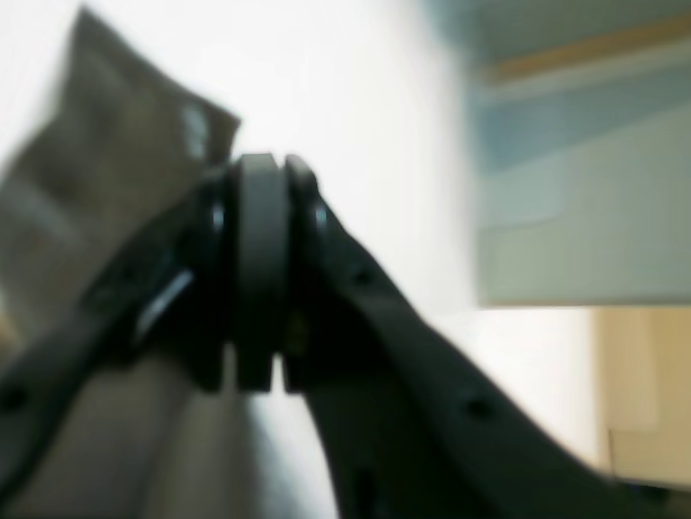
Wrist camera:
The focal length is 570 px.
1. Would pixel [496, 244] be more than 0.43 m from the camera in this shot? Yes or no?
yes
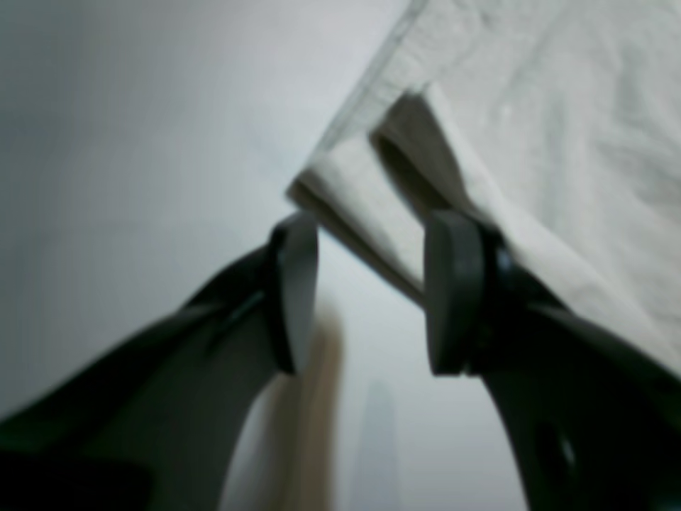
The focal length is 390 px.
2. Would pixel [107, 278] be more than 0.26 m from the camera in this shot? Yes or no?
no
